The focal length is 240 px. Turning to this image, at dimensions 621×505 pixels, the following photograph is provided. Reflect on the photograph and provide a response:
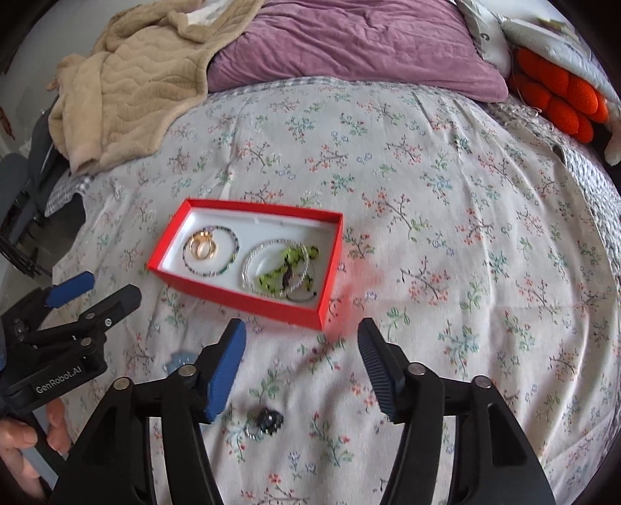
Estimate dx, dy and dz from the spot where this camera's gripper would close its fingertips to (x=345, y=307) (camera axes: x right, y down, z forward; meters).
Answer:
(0.038, 0.005, 0.091)

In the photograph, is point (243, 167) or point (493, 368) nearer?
point (493, 368)

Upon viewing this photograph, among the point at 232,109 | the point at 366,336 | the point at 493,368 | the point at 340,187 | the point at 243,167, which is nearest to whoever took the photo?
the point at 366,336

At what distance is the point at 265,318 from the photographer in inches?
8.78

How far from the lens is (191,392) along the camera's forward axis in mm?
65

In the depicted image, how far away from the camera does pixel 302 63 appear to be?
1.397 ft

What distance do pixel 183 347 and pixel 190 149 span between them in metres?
0.338

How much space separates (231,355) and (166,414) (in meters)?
0.042

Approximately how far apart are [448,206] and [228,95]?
516 mm

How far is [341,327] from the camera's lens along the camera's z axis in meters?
0.209

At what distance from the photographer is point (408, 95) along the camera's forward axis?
1.117ft

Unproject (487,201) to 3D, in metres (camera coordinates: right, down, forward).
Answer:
(0.243, -0.081, 0.241)

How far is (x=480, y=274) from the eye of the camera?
20.5 centimetres

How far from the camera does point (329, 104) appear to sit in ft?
1.119

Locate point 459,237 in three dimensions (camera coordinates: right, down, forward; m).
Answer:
(0.178, -0.029, 0.232)

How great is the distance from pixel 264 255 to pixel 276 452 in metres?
0.184

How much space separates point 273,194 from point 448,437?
13.08 inches

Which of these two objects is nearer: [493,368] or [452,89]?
[493,368]

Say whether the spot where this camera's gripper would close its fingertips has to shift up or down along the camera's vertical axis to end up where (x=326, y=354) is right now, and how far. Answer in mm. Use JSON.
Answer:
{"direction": "down", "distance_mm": 42}

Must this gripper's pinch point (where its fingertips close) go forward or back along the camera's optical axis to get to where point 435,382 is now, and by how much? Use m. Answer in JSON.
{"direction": "back", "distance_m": 0.065}

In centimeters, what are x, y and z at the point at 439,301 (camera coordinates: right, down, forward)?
(13.0, 3.7, 20.2)

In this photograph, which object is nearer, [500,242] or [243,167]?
[500,242]

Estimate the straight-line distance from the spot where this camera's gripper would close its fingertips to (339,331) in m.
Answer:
0.087

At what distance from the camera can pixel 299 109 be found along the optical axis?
34.5cm

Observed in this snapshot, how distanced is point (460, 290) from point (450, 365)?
76 mm

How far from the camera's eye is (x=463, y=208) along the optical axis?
24.5cm

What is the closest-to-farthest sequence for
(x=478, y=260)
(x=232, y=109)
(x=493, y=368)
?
1. (x=493, y=368)
2. (x=478, y=260)
3. (x=232, y=109)
